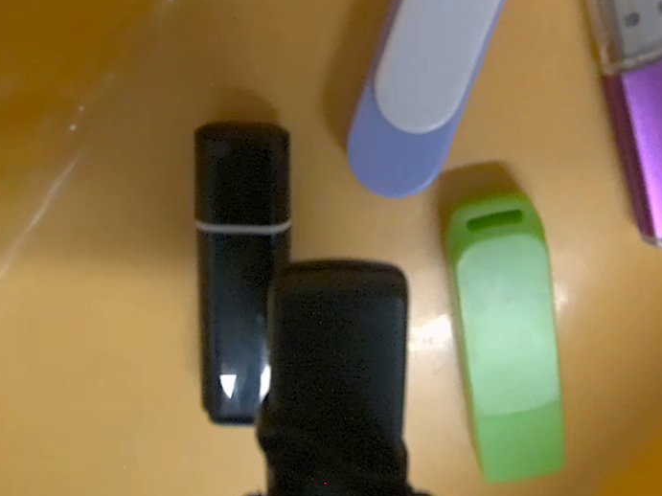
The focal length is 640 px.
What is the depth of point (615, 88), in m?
0.12
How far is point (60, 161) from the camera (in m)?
0.12
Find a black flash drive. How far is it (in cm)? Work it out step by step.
Position in the image: (245, 218)
Edges: (241, 124), (247, 424)
Span in the image = √((247 - 241)² + (424 - 124)²) = 300 px
True span ≈ 5.7 cm
Distance = focal length × true span / span in the image = 640 × 5.7 / 300 = 12.2 cm
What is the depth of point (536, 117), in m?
0.12
